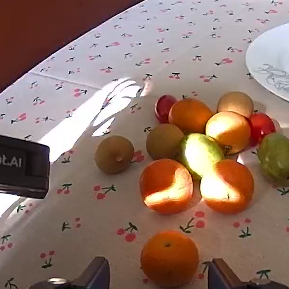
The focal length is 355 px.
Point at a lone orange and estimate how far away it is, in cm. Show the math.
Location: (168, 258)
Edge pixels: (147, 241), (193, 277)
Span in pixels = sqrt((193 - 147)**2 + (277 - 241)**2) = 58 px
Physical span ~ 3.0 cm
Distance = focal length * physical span / span in pixels = 355 * 3.0 / 58 = 18.4 cm
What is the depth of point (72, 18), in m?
0.457
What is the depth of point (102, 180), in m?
0.257
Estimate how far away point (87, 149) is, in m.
0.285
